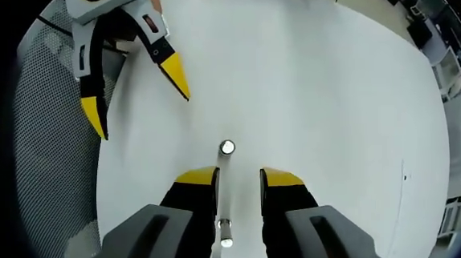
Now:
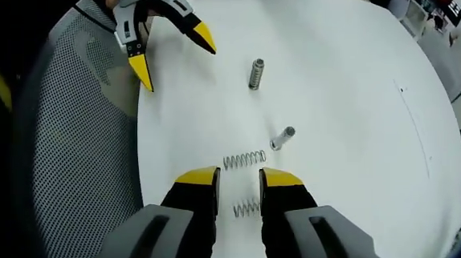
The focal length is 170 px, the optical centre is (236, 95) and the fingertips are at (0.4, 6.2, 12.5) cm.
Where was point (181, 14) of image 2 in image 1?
[149, 39]
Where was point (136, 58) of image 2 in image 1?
[87, 99]
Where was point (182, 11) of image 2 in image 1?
[151, 34]
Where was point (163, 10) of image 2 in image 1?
[131, 26]
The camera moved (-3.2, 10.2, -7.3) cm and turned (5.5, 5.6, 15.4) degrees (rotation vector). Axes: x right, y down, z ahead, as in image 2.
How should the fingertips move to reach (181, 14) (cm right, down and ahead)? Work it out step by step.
Match in image 1: (149, 39)
Lens distortion: too large to triangulate
Estimated depth ≈ 21.2 cm
Right of the camera ≈ -7.6 cm
Down from the camera ≈ -11.3 cm
Offset = (right, down, depth) - fingertips = (-7.6, -11.3, 21.2) - (0.4, 6.2, 12.5) = (-8.0, -17.5, 8.7) cm
Would closing now pinch that exact spot? no
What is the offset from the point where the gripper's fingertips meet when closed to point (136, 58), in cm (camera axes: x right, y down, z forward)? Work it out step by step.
Match in image 1: (87, 99)
Lens distortion: too large to triangulate
Estimated depth ≈ 17.8 cm
Right of the camera ≈ -12.1 cm
Down from the camera ≈ -4.5 cm
Offset = (right, down, depth) - fingertips = (-12.1, -4.5, 17.8) - (0.4, 6.2, 12.5) = (-12.5, -10.7, 5.3) cm
Would closing now pinch that exact spot? no
